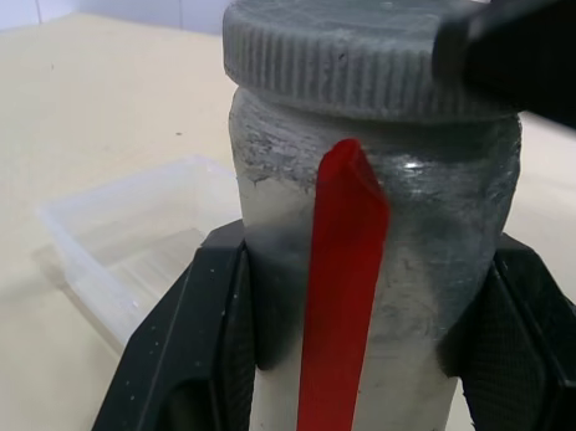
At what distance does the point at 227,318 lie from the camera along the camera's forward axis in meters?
0.07

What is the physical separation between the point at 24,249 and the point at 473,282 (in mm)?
267

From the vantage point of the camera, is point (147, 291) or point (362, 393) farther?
point (147, 291)

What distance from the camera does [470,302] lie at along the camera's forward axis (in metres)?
0.07

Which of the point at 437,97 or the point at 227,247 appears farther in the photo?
the point at 227,247

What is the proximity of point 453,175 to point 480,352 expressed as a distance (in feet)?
0.10

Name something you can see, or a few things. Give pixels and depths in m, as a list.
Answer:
- jar (370, 312): 0.067 m
- box (131, 244): 0.283 m

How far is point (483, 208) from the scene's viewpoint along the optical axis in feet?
0.21

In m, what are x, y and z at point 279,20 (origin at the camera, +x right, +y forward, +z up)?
(-0.001, 0.060, 0.024)

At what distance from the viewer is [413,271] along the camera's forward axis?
0.06 metres

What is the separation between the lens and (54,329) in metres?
0.23

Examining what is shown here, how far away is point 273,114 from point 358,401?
0.04m

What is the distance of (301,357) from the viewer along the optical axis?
76 mm

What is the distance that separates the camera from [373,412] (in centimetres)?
7.6

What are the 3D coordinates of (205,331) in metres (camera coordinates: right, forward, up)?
(-0.010, 0.064, -0.015)

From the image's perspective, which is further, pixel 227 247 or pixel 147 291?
pixel 147 291

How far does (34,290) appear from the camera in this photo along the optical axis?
251mm

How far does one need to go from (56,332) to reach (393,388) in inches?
7.86
